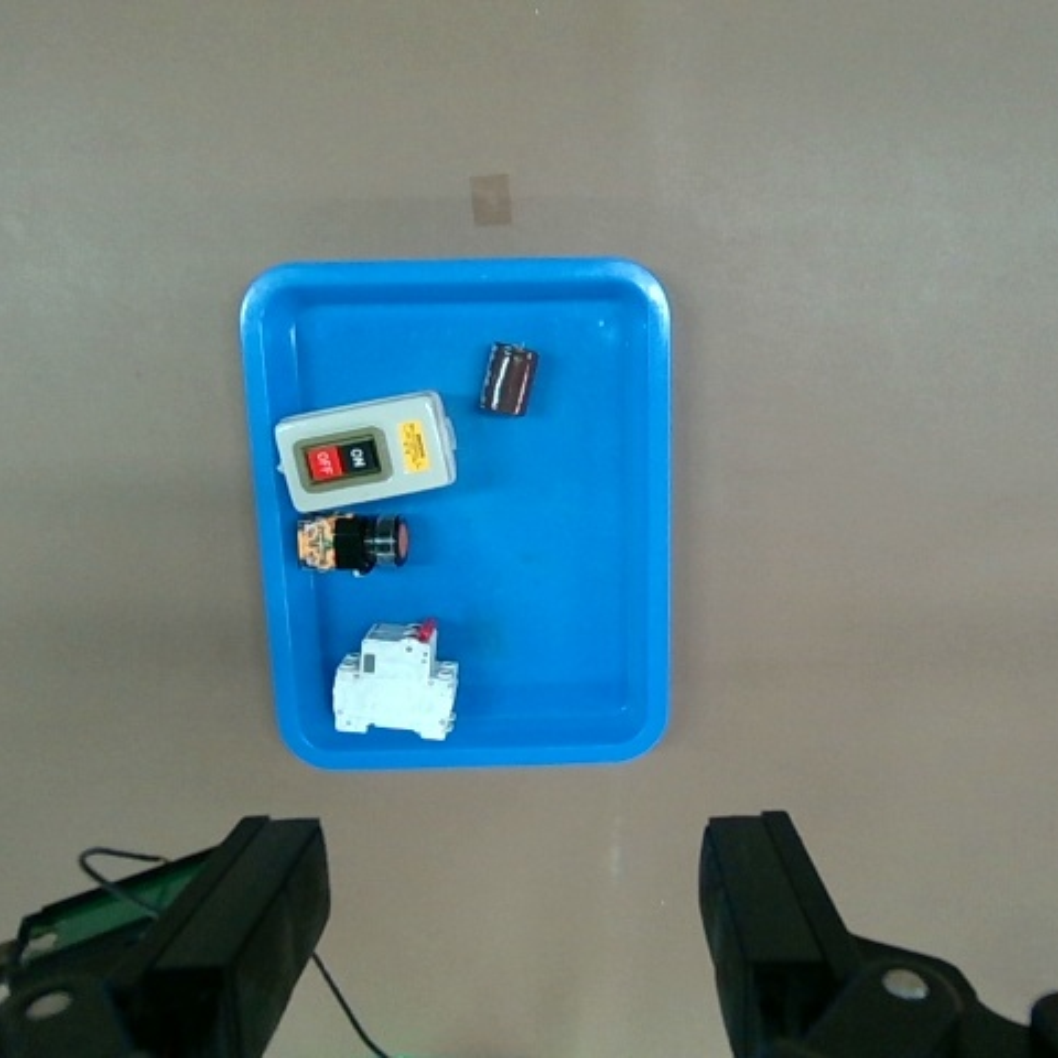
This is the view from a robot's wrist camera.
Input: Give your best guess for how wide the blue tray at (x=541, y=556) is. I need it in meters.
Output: 0.261 meters
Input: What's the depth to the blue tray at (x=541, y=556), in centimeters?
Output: 58.4 centimeters
